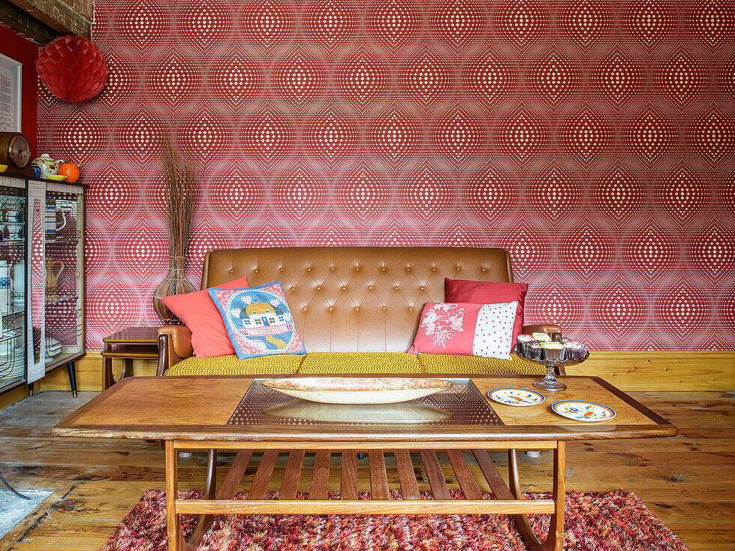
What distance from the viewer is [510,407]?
1.52 meters

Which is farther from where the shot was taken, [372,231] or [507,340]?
[372,231]

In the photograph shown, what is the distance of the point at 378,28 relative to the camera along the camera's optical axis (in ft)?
11.2

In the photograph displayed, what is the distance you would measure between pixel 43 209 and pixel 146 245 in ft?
2.08

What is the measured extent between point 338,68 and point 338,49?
13 centimetres

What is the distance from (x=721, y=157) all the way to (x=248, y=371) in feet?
11.0

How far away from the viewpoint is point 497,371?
2.38 m

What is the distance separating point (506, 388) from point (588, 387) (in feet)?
0.93

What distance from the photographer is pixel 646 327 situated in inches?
139

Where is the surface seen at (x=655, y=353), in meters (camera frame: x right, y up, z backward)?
(1.93, -0.52, -3.52)

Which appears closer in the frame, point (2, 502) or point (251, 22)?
point (2, 502)

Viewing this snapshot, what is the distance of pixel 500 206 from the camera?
3.47m

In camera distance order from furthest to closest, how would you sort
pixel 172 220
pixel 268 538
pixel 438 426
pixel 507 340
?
pixel 172 220 → pixel 507 340 → pixel 268 538 → pixel 438 426

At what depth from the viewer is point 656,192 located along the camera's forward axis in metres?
3.52

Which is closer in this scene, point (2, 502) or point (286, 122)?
point (2, 502)

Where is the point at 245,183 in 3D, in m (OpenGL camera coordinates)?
(-0.81, 0.61, -3.43)

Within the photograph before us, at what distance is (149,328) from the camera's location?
3241mm

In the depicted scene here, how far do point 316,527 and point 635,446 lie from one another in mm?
1703

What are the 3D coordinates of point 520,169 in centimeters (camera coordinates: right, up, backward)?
(101, 70, -347)

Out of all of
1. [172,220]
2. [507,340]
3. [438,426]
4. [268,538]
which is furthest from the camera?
[172,220]

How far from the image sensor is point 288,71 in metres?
3.42

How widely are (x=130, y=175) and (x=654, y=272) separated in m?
3.55

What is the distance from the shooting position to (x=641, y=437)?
1321 millimetres
